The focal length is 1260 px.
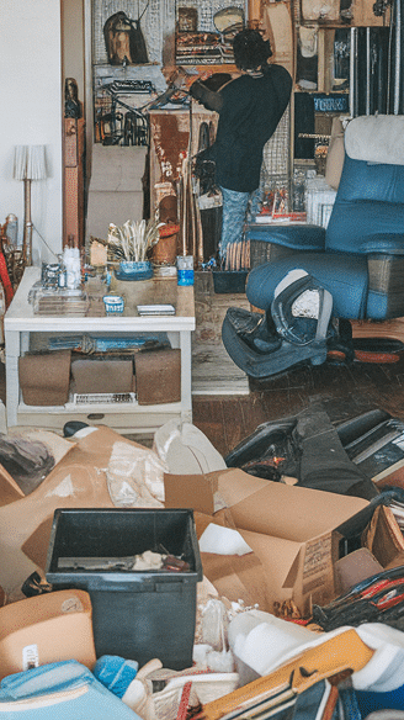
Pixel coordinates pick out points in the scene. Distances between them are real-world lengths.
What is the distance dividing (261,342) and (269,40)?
354 cm

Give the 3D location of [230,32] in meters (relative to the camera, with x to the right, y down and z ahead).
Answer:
(0.23, -2.52, 9.54)

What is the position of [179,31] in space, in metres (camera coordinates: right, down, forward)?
(-0.17, -2.53, 9.54)

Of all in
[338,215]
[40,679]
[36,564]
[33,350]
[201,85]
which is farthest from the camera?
[201,85]

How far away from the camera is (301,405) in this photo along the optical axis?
548 cm

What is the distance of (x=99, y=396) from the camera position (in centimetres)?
514

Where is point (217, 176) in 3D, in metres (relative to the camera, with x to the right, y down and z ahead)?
(0.10, -1.12, 7.65)

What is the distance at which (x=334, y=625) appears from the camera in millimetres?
2750

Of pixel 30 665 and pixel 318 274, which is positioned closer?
pixel 30 665

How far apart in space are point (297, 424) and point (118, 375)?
1362mm

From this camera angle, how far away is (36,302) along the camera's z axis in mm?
5241

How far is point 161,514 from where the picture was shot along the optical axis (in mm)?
2832

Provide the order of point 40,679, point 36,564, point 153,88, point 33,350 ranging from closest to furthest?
1. point 40,679
2. point 36,564
3. point 33,350
4. point 153,88

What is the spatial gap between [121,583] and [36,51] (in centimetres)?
535

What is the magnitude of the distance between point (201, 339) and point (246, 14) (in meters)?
3.75

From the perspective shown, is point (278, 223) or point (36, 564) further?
point (278, 223)

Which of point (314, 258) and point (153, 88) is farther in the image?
point (153, 88)

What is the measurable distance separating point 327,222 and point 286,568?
13.4 feet

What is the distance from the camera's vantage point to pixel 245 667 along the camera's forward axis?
2.52 meters

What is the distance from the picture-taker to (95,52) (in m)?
9.53

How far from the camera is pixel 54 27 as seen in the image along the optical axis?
23.8ft

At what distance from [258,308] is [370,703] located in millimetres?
3757

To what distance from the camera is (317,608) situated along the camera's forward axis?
9.39 feet
